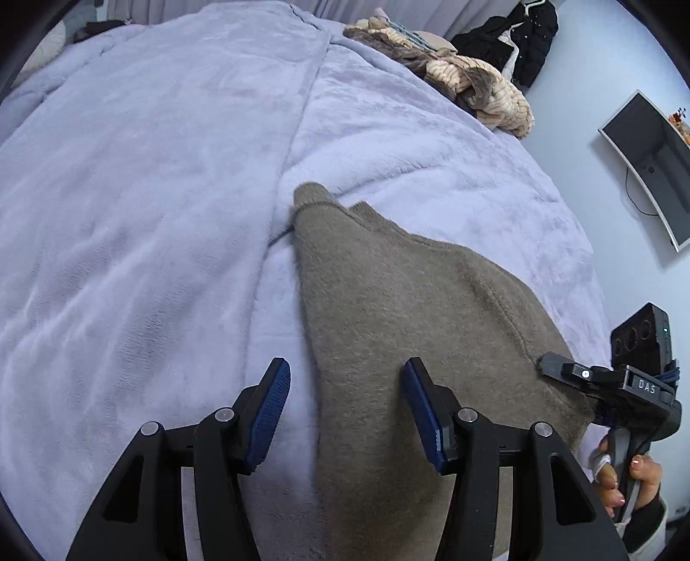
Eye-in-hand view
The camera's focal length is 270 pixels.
* **the spot at pixel <123, 248> depth estimate:** 0.14 m
* **farther one between the spot at pixel <421, 496> and the spot at pixel <419, 246>:** the spot at pixel <419, 246>
* **distant one of the spot at pixel <531, 177>, the spot at pixel <571, 282>:** the spot at pixel <531, 177>
* **the spot at pixel <214, 180> distance from viewpoint:** 0.20 m
